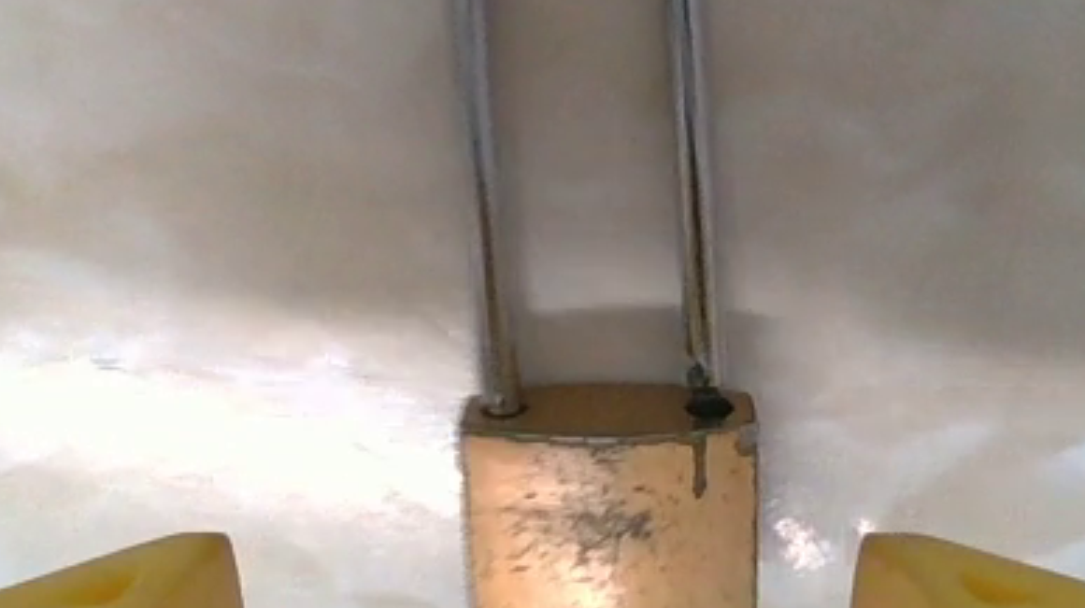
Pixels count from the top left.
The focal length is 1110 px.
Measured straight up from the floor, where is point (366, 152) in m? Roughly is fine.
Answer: Approx. 0.00 metres.
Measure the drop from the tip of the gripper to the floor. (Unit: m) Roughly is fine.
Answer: Approx. 0.03 metres.
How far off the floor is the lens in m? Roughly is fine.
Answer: Approx. 0.11 metres.
